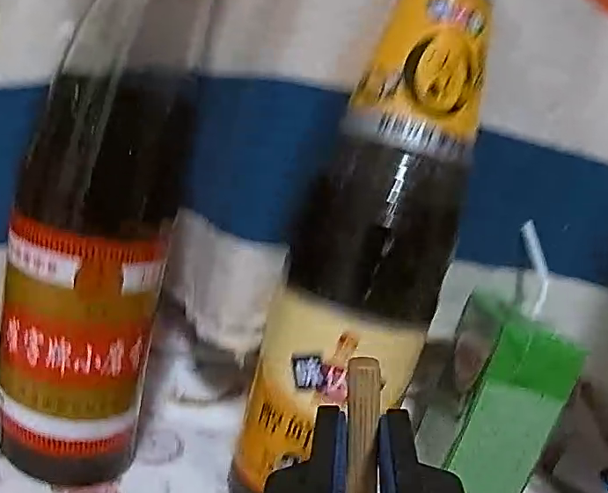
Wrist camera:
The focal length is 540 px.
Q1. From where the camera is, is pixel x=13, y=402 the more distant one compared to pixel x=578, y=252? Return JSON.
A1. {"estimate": false}

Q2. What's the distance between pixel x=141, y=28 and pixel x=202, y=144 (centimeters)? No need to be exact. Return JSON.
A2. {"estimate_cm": 7}

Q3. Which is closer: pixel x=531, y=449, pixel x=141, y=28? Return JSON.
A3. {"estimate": "pixel x=141, y=28"}

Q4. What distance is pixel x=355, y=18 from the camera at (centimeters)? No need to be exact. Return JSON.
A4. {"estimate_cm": 19}

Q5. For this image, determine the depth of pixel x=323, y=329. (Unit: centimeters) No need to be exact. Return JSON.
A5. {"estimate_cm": 18}

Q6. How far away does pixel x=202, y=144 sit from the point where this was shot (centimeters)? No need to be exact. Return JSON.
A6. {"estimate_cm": 23}

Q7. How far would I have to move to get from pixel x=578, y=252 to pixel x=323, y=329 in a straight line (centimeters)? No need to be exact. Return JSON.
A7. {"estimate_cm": 15}

